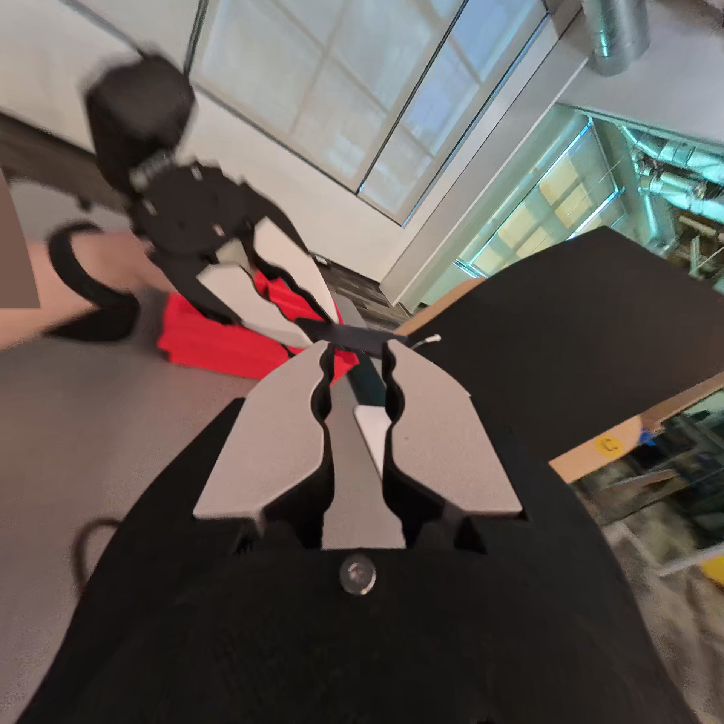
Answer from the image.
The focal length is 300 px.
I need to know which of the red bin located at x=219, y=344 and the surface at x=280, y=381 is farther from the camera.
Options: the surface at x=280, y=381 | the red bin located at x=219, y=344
the red bin located at x=219, y=344
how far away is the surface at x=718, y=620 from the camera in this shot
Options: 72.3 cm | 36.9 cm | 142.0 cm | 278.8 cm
278.8 cm
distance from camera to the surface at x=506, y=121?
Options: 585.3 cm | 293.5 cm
293.5 cm
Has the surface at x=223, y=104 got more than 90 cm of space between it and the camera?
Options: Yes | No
Yes
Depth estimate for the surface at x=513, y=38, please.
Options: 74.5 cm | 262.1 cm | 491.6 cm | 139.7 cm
262.1 cm
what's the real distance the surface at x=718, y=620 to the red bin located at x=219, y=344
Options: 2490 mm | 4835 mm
4835 mm
